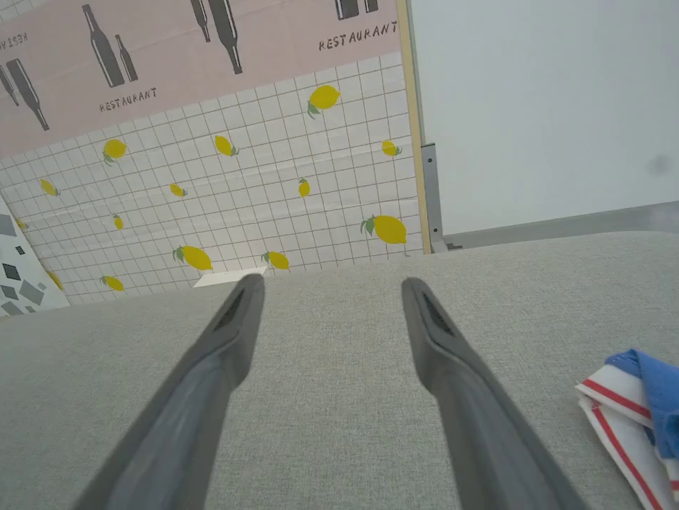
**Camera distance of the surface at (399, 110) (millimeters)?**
Around 807 mm.

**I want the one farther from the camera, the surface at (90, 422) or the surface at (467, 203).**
Farther: the surface at (467, 203)

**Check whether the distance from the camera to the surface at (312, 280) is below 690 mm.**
Yes.

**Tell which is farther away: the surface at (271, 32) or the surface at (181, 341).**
That would be the surface at (271, 32).

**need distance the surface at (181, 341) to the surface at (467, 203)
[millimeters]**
About 932 mm apart.

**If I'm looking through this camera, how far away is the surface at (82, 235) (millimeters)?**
1053 mm, roughly.

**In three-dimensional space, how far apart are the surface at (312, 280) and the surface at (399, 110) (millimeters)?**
approx 545 mm

